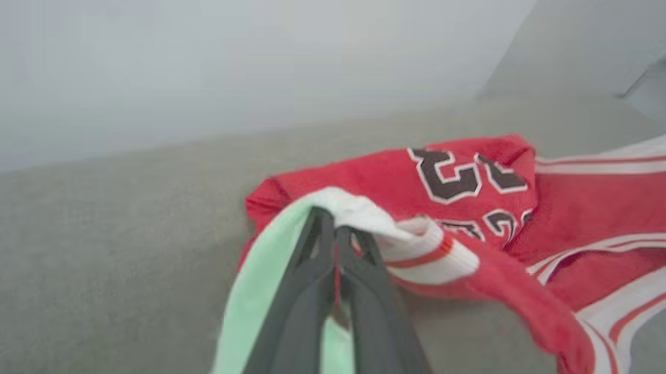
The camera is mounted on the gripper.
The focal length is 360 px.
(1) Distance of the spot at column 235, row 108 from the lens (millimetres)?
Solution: Around 506 mm
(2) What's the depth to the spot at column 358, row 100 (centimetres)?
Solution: Around 59.7 cm
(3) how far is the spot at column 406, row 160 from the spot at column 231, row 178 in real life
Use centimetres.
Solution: Around 14.9 cm
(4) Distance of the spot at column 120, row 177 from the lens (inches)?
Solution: Around 11.8 in
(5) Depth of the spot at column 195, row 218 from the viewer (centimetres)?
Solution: Around 28.2 cm
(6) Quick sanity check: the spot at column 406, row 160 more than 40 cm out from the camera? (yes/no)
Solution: No
